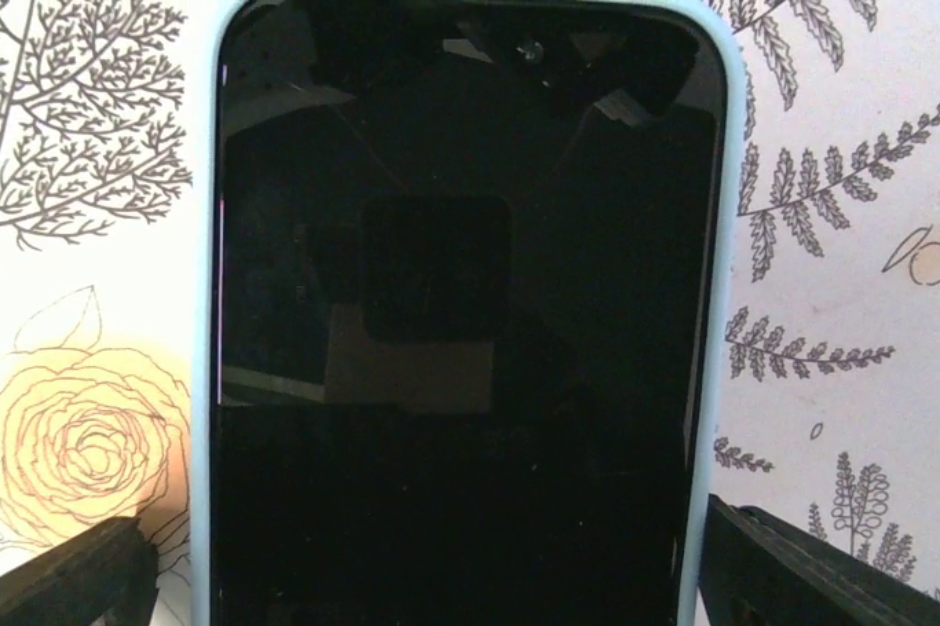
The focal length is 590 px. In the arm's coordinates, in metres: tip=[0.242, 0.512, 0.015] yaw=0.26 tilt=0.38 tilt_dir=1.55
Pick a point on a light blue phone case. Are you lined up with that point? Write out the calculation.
Light blue phone case: pixel (720, 41)
Going straight down, the gripper lands at: (437, 545)
Gap right in the image ≈ 0.045 m
Gap up in the image ≈ 0.078 m
Image right, in the arm's axes = (cos(yaw), sin(yaw)) = (cos(0.26), sin(0.26)) = (0.966, 0.257)
Image up, in the arm's axes = (-sin(yaw), cos(yaw)) = (-0.257, 0.966)
Move = gap right × image right + gap up × image up = 0.045 × (0.966, 0.257) + 0.078 × (-0.257, 0.966) = (0.023, 0.087) m
New position = tip + move = (0.242, 0.512) + (0.023, 0.087) = (0.265, 0.599) m
Length of the move = √(0.023² + 0.087²) = 0.090 m
Lined up (within 0.02 m)? 0.090 ≥ 0.02, so no
